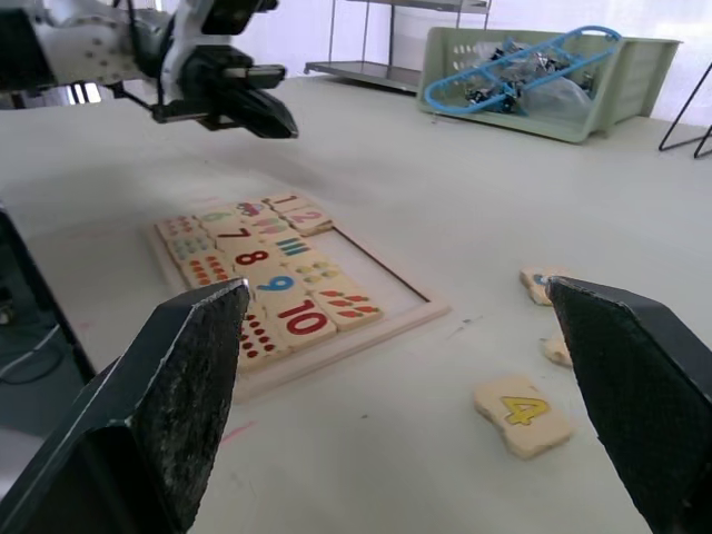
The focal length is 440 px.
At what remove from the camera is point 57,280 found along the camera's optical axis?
265 millimetres

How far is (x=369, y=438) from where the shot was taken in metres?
0.171

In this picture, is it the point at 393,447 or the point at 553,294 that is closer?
the point at 553,294

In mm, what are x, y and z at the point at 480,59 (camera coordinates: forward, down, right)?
(674, -323, 196)

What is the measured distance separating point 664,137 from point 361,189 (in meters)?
0.444

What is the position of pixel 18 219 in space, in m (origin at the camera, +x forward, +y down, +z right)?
(0.339, -0.036, -0.266)

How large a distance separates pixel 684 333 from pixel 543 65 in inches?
26.66

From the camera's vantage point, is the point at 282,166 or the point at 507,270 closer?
the point at 507,270

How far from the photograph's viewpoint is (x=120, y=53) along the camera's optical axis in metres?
0.351

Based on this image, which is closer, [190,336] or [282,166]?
[190,336]

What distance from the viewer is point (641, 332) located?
0.228 feet

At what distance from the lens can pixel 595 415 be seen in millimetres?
84

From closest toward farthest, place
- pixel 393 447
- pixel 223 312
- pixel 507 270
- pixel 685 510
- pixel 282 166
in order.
pixel 685 510 < pixel 223 312 < pixel 393 447 < pixel 507 270 < pixel 282 166

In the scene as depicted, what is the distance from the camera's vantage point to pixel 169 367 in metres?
0.064

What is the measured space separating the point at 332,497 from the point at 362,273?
14.2 cm

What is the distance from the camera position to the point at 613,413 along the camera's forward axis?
0.078m

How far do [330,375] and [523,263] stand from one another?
0.157 m

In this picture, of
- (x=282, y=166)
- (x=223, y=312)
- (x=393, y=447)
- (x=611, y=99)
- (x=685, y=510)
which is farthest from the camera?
(x=611, y=99)

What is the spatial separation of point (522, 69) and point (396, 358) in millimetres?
583

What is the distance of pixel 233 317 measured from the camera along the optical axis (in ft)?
0.309

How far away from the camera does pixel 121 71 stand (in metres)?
0.359

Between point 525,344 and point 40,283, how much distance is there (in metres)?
0.286

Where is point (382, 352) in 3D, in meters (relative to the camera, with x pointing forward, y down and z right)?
(0.213, 0.042, 0.013)
